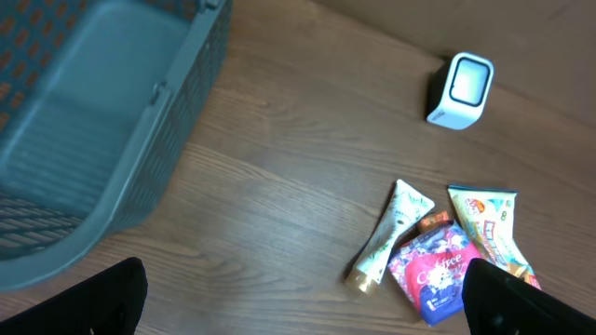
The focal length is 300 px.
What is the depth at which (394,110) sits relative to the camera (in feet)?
2.00

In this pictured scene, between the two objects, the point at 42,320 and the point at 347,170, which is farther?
the point at 347,170

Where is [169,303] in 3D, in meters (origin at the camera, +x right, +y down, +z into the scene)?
(-0.196, 0.204, 0.452)

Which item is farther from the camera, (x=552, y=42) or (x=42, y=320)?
(x=552, y=42)

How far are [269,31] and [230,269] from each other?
1.471ft

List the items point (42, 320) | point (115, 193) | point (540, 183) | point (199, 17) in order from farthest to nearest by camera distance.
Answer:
point (540, 183)
point (199, 17)
point (115, 193)
point (42, 320)

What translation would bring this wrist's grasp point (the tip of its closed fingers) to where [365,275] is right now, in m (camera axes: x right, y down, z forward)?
(0.104, 0.135, 0.376)

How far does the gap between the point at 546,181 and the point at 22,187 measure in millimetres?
955

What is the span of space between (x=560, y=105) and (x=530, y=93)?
7.9 cm

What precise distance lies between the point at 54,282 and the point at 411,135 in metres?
0.64

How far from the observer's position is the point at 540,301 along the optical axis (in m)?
0.06

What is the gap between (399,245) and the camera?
21.22 inches

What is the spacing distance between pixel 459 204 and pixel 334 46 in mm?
395

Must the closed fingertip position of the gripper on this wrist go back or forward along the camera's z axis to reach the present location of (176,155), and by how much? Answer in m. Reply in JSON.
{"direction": "forward", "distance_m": 0.331}

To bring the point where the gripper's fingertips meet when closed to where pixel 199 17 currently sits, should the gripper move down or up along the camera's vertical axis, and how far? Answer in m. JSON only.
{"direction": "up", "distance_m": 0.168}

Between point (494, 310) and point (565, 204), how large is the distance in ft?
2.57

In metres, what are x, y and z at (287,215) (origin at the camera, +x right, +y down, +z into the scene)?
(-0.021, 0.081, 0.518)

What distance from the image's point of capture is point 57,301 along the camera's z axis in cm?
6.7

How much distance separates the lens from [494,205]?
1.855 feet

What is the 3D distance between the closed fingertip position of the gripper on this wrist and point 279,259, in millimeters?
422

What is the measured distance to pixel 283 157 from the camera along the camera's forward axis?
540mm

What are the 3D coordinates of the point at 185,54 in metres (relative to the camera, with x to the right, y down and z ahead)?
(-0.096, -0.096, 0.255)

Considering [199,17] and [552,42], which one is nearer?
[199,17]

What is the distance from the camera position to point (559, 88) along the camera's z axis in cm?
64.7

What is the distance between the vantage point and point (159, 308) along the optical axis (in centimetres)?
44.8

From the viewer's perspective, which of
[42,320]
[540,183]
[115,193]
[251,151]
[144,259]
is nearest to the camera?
[42,320]

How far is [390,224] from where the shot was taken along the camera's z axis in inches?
20.21
